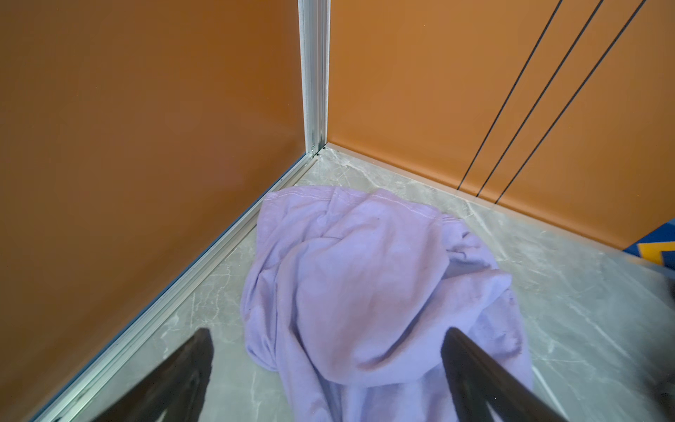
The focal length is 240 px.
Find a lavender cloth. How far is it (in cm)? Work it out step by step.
Position in the image: (373, 271)
Edges: (241, 304), (516, 304)
Span in the image = 516 - 241 = 275 px
Physical span: about 36.2 cm
Depth = focal length * physical span / span in the image = 240 * 36.2 / 275 = 31.6 cm
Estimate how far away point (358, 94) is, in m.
0.488
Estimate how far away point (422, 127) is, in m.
0.463
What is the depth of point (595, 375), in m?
0.274
